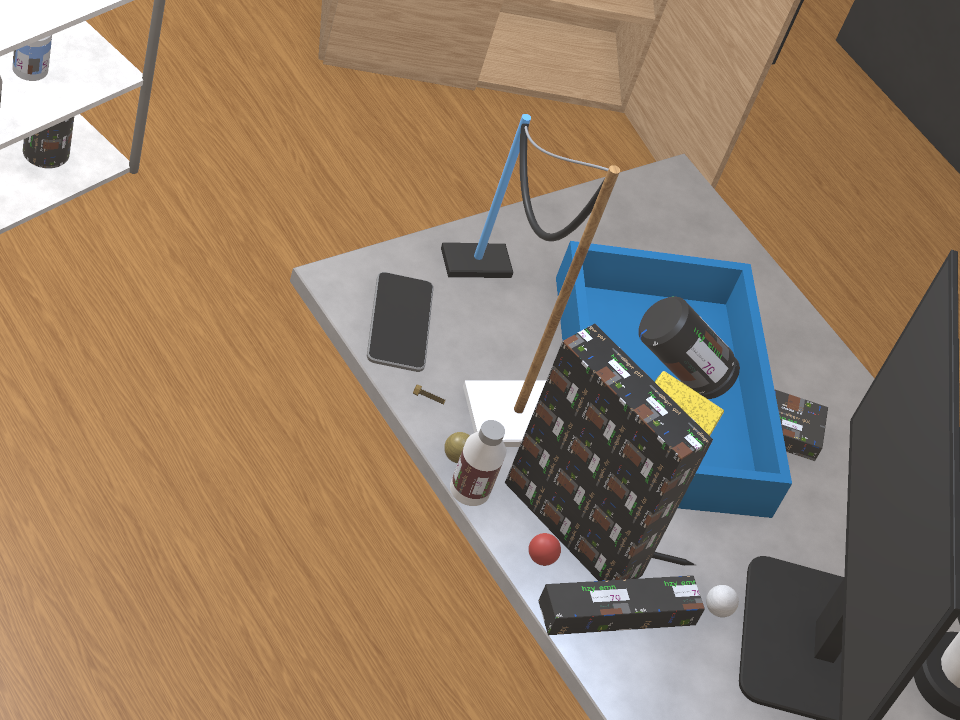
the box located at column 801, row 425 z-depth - 9 feet
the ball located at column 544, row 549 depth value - 8 feet
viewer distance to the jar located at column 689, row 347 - 9 feet
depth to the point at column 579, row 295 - 9 feet
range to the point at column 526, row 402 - 9 feet
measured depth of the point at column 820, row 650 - 8 feet
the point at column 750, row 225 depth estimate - 13 feet
